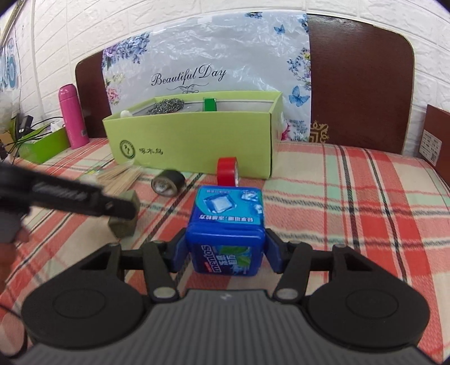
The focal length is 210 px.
In comparison to the blue mint tin seen at (225, 233), how is the green box seen at (189, 141) placed relative to the camera: farther or closer?
farther
Seen from the wrist camera, is moving the brown board seen at (361, 63) toward the blue mint tin seen at (225, 233) a move to the right or to the left?
left
Does the blue mint tin seen at (225, 233) have a width larger than 4.3in?
no
From the camera's view, to reach the green box seen at (189, 141), which way must the brown board seen at (361, 63) travel horizontally?
left
To get the green box seen at (189, 141) to the blue mint tin seen at (225, 233), which way does it have to go in the frame: down or up?
down
To get the brown board seen at (361, 63) to the green box seen at (189, 141), which way does it have to go in the frame: down or up?
down
If a person carried the brown board seen at (361, 63) to the blue mint tin seen at (225, 233), would they be moving it farther from the camera or closer to the camera?
closer
